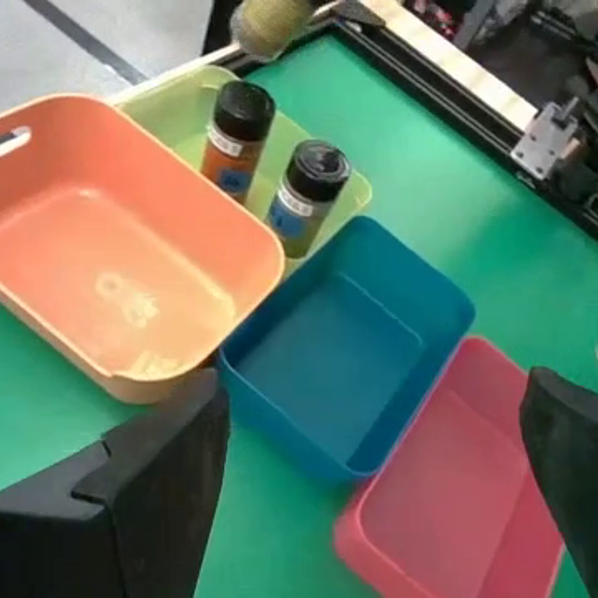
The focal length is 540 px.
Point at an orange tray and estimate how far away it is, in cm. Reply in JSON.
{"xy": [125, 258], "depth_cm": 41.3}
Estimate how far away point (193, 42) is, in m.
1.964
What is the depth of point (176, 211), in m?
0.407
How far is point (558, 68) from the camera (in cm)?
271.5
